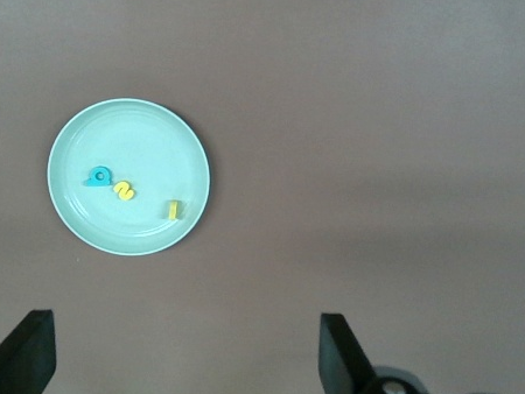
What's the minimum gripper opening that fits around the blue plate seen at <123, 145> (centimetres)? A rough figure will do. 20 cm
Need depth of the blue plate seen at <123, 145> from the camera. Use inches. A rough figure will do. 22 in
